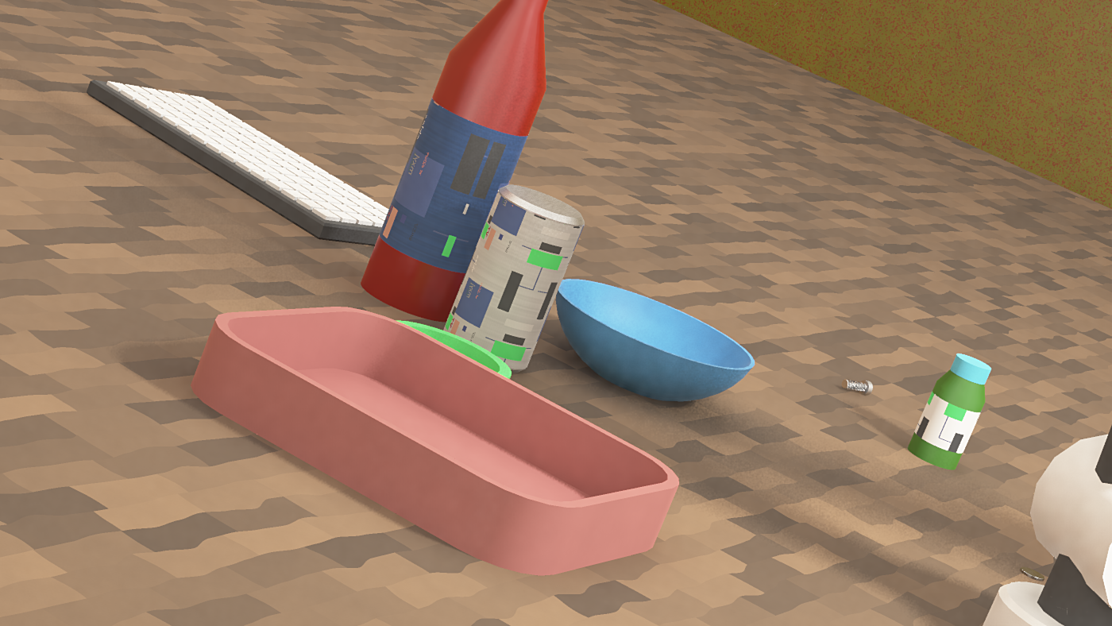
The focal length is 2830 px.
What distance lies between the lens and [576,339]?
6.889 feet

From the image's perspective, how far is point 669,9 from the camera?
4.690 metres

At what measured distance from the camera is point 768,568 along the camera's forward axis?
1.811 meters

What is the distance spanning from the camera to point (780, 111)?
3.987 meters

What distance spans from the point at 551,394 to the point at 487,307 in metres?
0.078

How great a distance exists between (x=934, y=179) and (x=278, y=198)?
1.869 metres

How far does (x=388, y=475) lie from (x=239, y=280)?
1.304 feet

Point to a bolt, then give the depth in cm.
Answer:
(859, 386), 240.5 cm

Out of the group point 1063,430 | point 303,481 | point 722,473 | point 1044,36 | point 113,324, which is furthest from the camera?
point 1044,36

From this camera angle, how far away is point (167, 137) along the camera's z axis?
7.551 ft

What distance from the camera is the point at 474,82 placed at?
2.043 metres

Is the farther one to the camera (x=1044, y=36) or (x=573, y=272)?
(x=1044, y=36)

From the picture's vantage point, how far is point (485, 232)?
6.606 ft

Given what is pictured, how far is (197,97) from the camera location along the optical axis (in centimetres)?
244.3

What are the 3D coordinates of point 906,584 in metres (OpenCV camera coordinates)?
(0.235, 0.182, 1.900)

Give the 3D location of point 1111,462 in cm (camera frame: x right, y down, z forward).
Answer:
(35.3, 9.5, 180.0)

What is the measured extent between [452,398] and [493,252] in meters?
0.189

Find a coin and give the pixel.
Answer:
(1032, 573)
